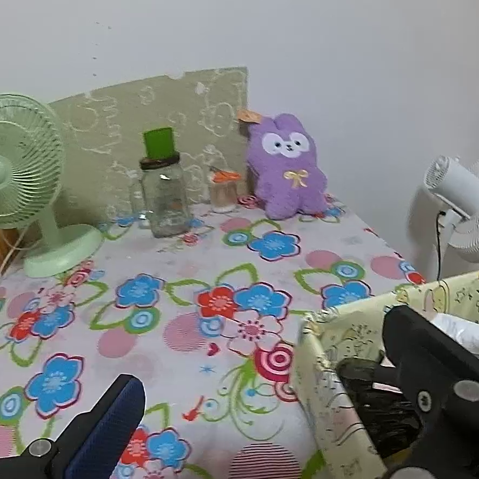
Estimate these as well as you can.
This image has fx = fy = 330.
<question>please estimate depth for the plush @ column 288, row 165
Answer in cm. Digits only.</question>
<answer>57.8</answer>
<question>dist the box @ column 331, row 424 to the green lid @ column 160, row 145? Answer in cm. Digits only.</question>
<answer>48.6</answer>
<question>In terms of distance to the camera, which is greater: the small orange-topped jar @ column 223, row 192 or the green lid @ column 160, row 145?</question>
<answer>small orange-topped jar</answer>
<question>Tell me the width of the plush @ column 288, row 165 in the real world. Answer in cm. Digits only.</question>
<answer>12.5</answer>
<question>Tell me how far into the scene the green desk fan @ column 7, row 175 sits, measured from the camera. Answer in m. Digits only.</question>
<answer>0.333</answer>
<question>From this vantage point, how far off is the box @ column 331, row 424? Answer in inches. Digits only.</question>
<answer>7.5</answer>
